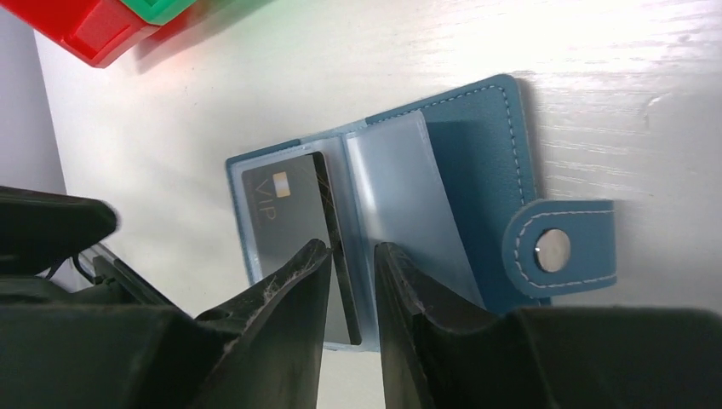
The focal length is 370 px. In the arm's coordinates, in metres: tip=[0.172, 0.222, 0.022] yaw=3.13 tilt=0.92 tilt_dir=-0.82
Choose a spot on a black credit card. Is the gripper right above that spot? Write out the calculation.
Black credit card: at (287, 187)
Spot straight below the gripper: (356, 246)
Gap right in the picture: about -0.040 m
Gap up in the picture: about 0.020 m
Picture right, in the arm's axes = (cos(yaw), sin(yaw)) = (cos(3.13), sin(3.13)) = (-1.000, 0.012)
Picture up, in the arm's axes = (-sin(yaw), cos(yaw)) = (-0.012, -1.000)
Move = gap right * picture right + gap up * picture up = -0.040 * (-1.000, 0.012) + 0.020 * (-0.012, -1.000) = (0.040, -0.020) m
Target = tip + move = (0.172, 0.222) + (0.040, -0.020) = (0.212, 0.202) m
Length of the move = sqrt(0.040^2 + (-0.020)^2) = 0.045 m
Lined up (within 0.02 m)? 0.045 >= 0.02, so no
